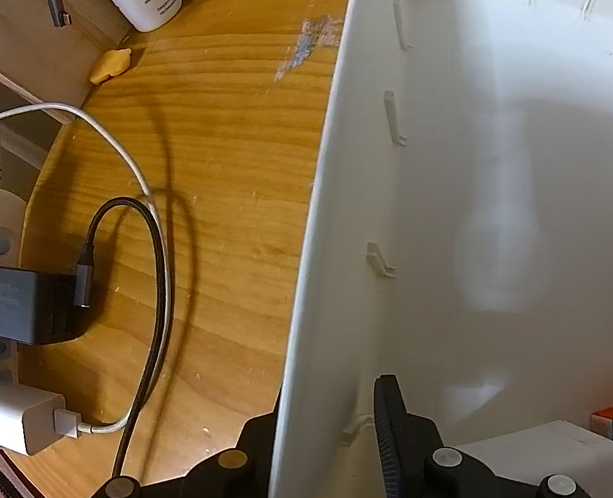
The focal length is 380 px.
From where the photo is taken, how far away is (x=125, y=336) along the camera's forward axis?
227 mm

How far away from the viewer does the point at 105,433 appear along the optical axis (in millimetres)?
215

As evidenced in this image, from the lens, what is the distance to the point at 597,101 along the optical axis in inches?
6.50

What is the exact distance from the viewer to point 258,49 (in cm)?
25.8

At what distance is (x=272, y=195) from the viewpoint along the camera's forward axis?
22.1 cm

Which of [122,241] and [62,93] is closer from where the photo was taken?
[122,241]

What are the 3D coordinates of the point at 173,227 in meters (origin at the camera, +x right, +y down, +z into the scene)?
(-0.087, -0.015, 0.235)

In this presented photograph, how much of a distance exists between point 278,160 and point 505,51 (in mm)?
158

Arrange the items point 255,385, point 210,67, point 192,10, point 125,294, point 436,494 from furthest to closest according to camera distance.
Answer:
point 192,10 > point 210,67 > point 125,294 > point 255,385 > point 436,494

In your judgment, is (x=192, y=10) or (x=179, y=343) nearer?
(x=179, y=343)

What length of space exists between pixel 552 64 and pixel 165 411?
0.324 metres

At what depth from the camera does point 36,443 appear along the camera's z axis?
0.182m

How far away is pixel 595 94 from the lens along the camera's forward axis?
166 mm

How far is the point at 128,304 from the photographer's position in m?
0.232

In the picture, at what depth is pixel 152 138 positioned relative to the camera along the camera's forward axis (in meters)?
0.261

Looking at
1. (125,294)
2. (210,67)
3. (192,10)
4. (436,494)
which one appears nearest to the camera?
(436,494)

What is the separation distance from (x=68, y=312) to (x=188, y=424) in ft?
0.387

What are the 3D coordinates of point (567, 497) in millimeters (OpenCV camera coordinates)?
(56, 52, 53)

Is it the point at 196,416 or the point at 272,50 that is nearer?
the point at 196,416

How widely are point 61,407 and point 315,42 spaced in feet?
1.075

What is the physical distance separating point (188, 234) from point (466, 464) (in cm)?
20.4

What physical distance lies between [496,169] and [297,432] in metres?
0.158

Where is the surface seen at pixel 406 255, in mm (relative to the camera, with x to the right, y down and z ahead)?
(46, 2, 171)
